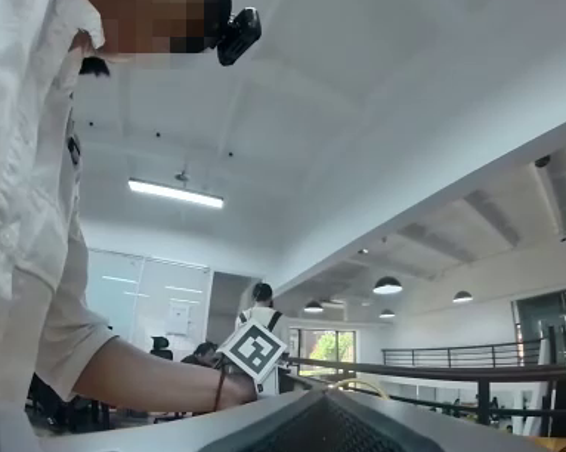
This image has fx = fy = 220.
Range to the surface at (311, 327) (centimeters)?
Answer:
About 586.9 centimeters.
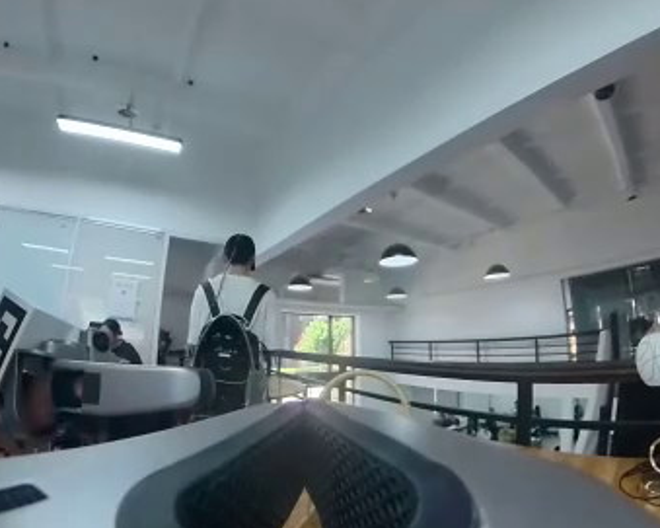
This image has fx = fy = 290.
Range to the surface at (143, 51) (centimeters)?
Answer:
About 222.7 centimeters.
